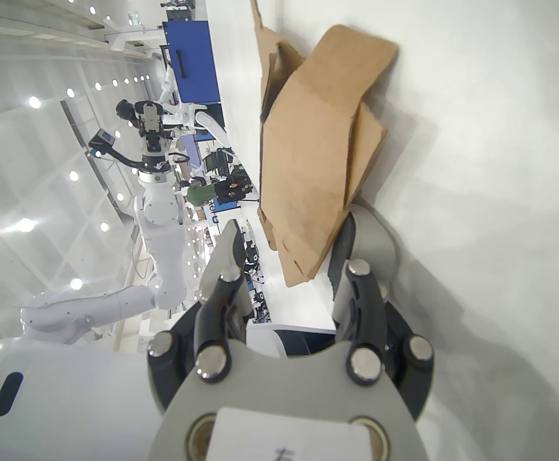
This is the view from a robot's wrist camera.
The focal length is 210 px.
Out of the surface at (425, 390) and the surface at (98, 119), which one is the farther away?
surface at (98, 119)

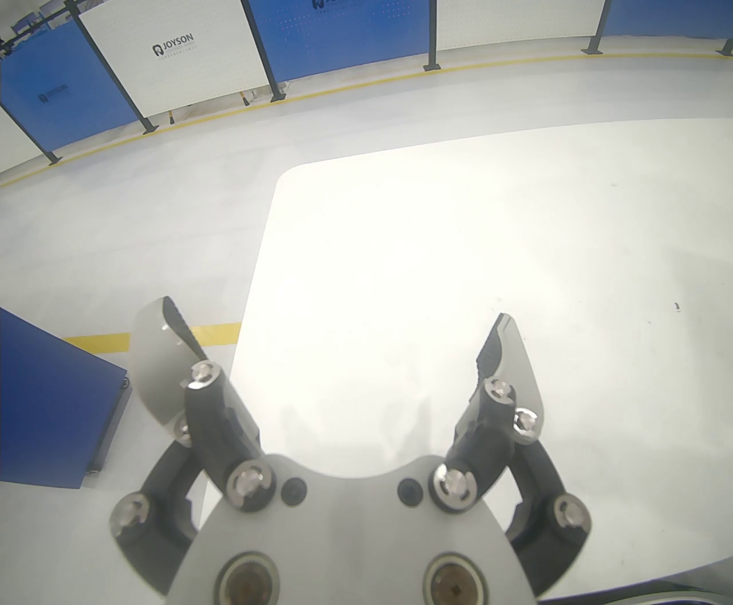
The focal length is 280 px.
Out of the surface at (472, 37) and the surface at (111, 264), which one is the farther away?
surface at (472, 37)

